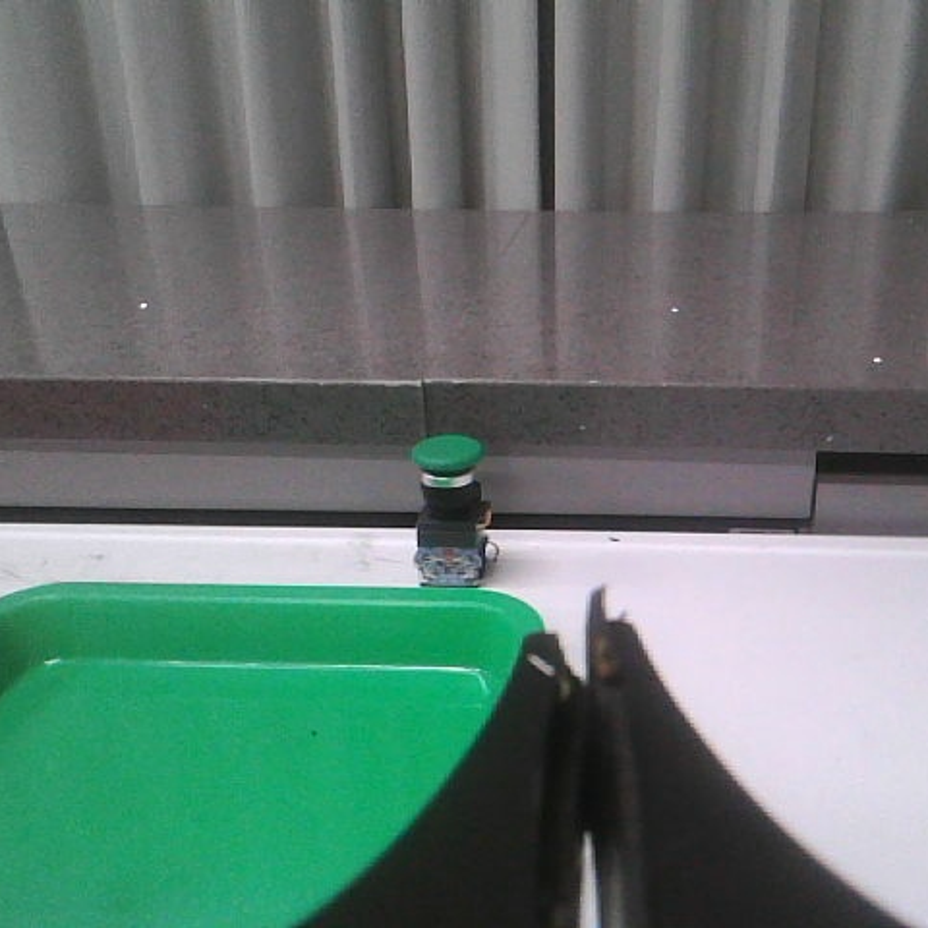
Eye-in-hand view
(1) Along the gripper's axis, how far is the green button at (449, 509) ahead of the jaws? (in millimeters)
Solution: roughly 352 mm
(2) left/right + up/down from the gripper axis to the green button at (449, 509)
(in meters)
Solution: 0.065 m to the left, 0.135 m down
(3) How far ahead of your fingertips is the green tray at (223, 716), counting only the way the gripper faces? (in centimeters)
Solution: roughly 24.0 cm
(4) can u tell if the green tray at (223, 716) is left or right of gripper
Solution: left
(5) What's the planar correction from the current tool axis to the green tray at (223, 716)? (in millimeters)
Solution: 149 mm to the left, 180 mm down
